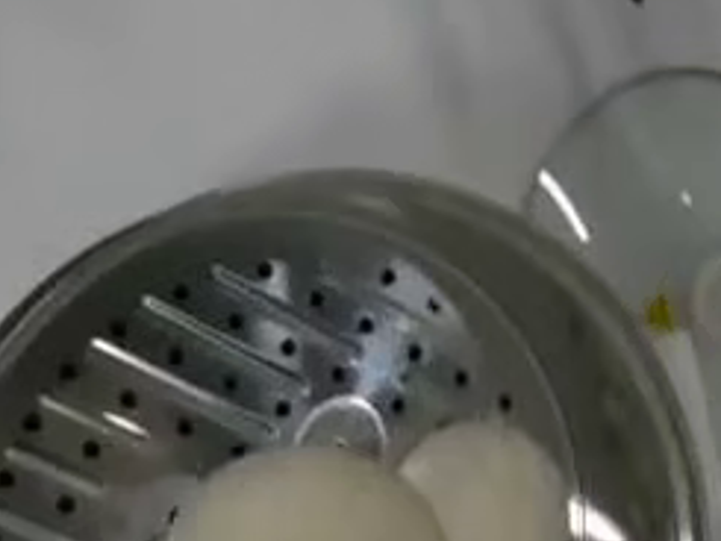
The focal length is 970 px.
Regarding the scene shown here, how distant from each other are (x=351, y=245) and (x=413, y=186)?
0.214 feet

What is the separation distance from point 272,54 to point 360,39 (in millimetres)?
56

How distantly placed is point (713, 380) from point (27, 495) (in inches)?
19.72

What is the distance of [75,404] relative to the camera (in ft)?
1.147

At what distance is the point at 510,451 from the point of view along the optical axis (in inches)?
15.24

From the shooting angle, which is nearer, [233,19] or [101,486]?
[101,486]

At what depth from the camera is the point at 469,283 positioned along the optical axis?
1.373 ft

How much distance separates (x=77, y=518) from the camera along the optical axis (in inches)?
13.72

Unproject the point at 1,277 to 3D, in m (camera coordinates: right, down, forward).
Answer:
(-0.185, 0.003, 0.481)

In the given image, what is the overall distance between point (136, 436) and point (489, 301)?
162 millimetres

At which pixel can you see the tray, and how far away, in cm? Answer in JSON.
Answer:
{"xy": [125, 427], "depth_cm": 35.7}

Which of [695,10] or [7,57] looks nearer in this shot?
[7,57]

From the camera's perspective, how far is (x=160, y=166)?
0.523 m

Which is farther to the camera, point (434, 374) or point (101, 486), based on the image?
point (434, 374)

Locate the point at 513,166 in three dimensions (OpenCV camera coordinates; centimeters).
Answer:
(9.3, -6.3, 62.3)

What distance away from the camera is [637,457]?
1.302 ft

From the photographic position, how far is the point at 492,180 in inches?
24.23

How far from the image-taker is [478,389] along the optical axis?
0.423 meters
